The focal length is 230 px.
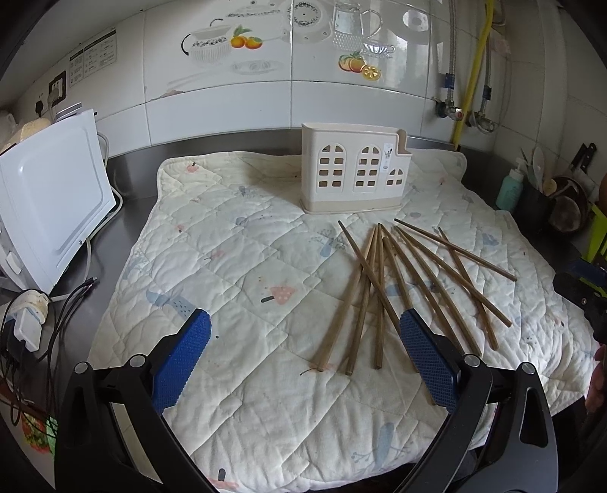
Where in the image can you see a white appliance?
(49, 197)

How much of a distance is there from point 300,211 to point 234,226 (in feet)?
0.373

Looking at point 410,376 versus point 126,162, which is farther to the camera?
point 126,162

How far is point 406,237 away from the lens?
0.341m

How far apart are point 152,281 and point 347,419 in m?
0.271

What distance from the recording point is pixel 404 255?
0.989 ft

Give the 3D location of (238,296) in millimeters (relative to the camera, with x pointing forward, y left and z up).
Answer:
(246, 74, -57)

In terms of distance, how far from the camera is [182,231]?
1.120 ft

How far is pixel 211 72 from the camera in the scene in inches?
14.03

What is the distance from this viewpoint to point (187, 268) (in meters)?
0.277

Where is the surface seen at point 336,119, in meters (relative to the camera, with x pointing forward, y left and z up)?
(0.468, -0.069, 0.283)

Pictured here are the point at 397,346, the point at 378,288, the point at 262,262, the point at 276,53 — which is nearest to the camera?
the point at 397,346

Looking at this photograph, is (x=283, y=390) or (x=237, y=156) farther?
(x=237, y=156)

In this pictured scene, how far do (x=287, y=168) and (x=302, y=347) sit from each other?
0.382m

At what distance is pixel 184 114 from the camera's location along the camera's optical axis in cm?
40.1

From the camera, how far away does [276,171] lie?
483 millimetres

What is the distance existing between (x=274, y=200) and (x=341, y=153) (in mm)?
153

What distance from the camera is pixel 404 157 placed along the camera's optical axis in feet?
1.185
